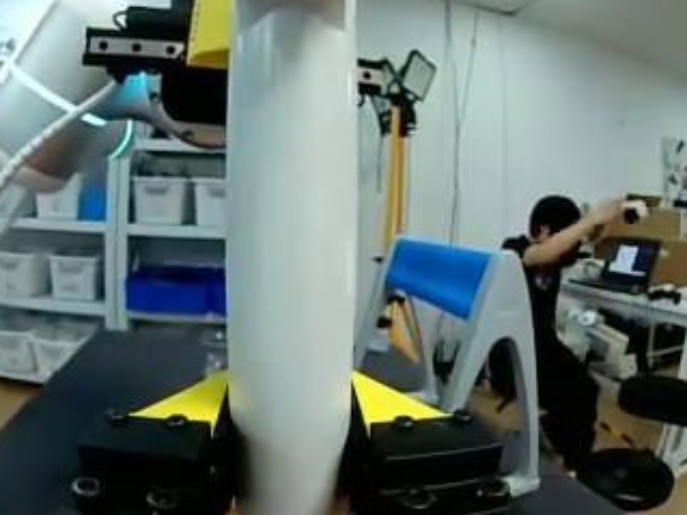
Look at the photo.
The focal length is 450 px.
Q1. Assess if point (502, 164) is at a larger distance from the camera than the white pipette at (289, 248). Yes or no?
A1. Yes.

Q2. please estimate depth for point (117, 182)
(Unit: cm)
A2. 197.5

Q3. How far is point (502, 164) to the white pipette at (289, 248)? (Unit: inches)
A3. 127.9

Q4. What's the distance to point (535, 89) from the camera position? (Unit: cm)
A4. 308.5

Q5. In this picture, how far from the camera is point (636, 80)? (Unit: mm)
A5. 3374

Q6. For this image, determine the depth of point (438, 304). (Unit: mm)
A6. 489

